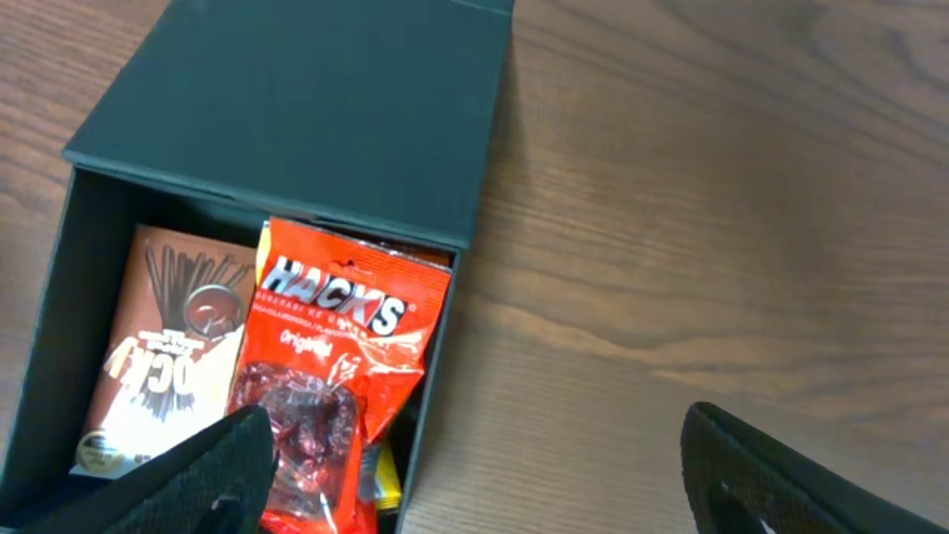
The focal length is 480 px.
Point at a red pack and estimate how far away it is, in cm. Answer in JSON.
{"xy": [347, 297], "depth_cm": 24.9}
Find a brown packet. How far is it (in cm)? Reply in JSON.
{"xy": [159, 399], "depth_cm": 27.7}
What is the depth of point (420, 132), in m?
0.266
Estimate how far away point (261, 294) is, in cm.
25.4
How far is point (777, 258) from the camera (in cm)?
34.1
